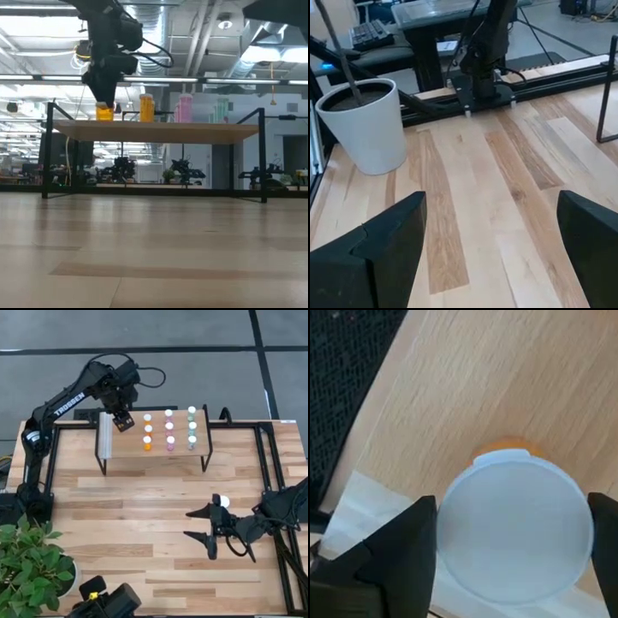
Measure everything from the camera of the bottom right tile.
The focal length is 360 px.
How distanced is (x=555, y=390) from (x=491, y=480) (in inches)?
2.90

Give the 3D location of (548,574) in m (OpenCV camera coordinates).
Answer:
(0.024, 0.030, 0.100)

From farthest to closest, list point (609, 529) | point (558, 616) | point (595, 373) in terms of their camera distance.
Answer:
point (558, 616) → point (595, 373) → point (609, 529)

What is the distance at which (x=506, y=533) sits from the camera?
3.90 inches

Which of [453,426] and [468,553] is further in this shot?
[453,426]

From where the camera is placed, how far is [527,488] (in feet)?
0.31

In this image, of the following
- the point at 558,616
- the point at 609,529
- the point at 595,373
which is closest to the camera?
the point at 609,529

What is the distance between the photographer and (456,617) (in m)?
0.18

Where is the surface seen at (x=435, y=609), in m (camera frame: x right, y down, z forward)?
(-0.014, 0.072, 0.181)

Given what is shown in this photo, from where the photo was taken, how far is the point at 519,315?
148 millimetres

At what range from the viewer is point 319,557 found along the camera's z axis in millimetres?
182

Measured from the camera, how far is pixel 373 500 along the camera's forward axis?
17.4 cm

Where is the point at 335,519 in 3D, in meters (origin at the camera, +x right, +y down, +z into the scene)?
(-0.062, 0.027, 0.178)

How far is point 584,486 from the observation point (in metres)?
0.16

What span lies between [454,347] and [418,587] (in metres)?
0.10

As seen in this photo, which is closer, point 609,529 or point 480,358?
point 609,529

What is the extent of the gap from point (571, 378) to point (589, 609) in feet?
0.35

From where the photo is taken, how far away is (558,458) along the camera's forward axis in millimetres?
158

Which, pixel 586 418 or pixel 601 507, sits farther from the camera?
pixel 586 418

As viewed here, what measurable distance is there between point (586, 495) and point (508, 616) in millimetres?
71

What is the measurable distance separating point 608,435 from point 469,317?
7.8 cm

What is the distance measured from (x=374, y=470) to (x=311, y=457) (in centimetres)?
52.0

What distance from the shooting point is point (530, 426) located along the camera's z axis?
0.16 meters
